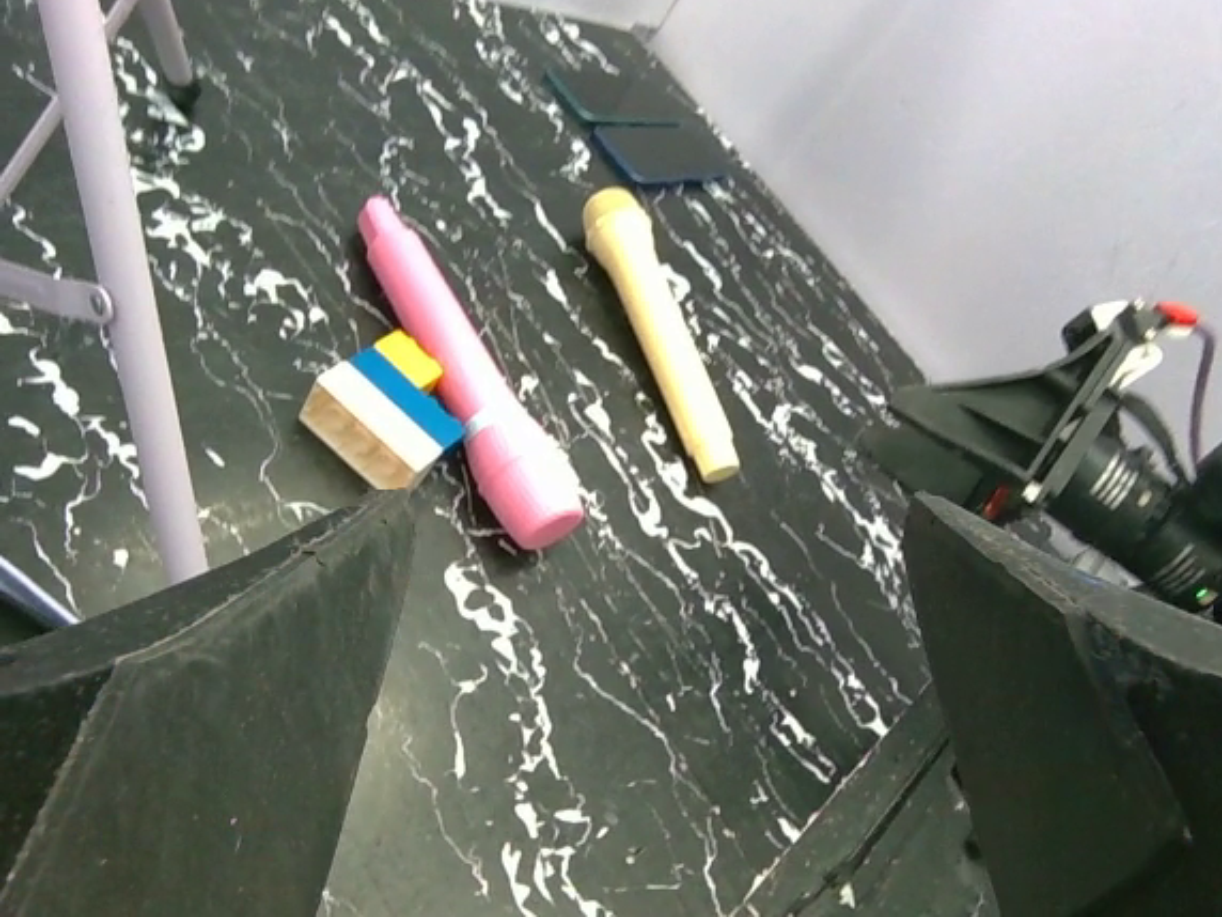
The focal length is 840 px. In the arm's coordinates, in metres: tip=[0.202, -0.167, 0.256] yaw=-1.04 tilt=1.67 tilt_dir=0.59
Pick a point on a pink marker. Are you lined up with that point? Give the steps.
Pink marker: pixel (524, 477)
Going straight down, the gripper lands at: (285, 883)
Offset right in the image ≈ 0.046 m
Offset up in the image ≈ 0.177 m
Image right, in the arm's axes = (cos(yaw), sin(yaw)) = (cos(-1.04), sin(-1.04)) = (0.506, -0.862)
Image up, in the arm's axes = (-sin(yaw), cos(yaw)) = (0.862, 0.506)
Move = offset right · image right + offset up · image up = 0.046 · (0.506, -0.862) + 0.177 · (0.862, 0.506) = (0.176, 0.050) m
Goal = tip + move = (0.202, -0.167) + (0.176, 0.050) = (0.378, -0.117) m
Distance to move = √(0.176² + 0.050²) = 0.183 m
Lined up (within 0.02 m)? 0.183 ≥ 0.02, so no
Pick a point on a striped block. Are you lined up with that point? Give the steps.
Striped block: pixel (364, 409)
Going straight down, the gripper lands at: (285, 883)
Offset right in the image ≈ -0.035 m, after correcting for the viewing angle (in raw pixels, the point is right of the landing spot)
Offset up in the image ≈ 0.186 m
Image right, in the arm's axes = (cos(yaw), sin(yaw)) = (cos(-1.04), sin(-1.04)) = (0.506, -0.862)
Image up, in the arm's axes = (-sin(yaw), cos(yaw)) = (0.862, 0.506)
Move = offset right · image right + offset up · image up = -0.035 · (0.506, -0.862) + 0.186 · (0.862, 0.506) = (0.143, 0.124) m
Goal = tip + move = (0.202, -0.167) + (0.143, 0.124) = (0.345, -0.043) m
Distance to move = √(0.143² + 0.124²) = 0.189 m
Lined up (within 0.02 m)? 0.189 ≥ 0.02, so no
